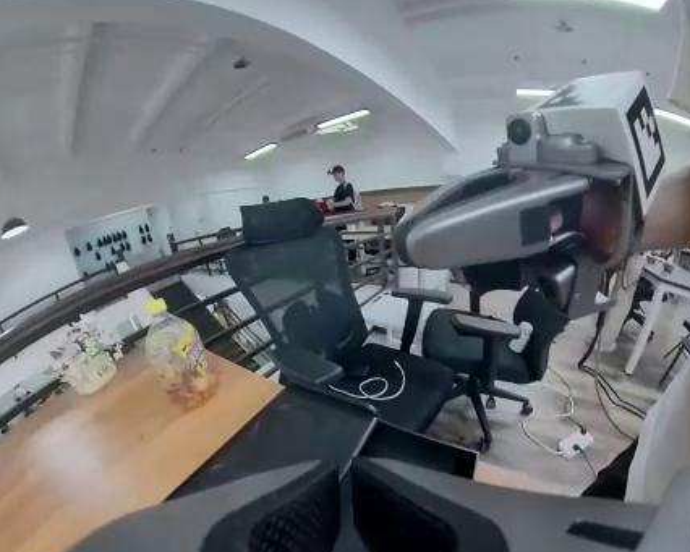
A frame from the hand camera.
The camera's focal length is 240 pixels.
From where the camera is, is the spot at x=473, y=143 the more distant one compared to the spot at x=386, y=308? (yes/no) -> yes
From where the camera is, is the spot at x=340, y=138 the more distant one compared to the spot at x=311, y=230? (yes/no) -> yes
From where the camera is, is the spot at x=444, y=131 the more distant one compared to the spot at x=247, y=395? (yes/no) -> yes
Depth of the spot at x=170, y=138 from the viewer (feet)? Digits only. -> 13.9
Between the spot at x=386, y=308 and the spot at x=340, y=138, what's the distance (feet)? Digits only. -> 16.8
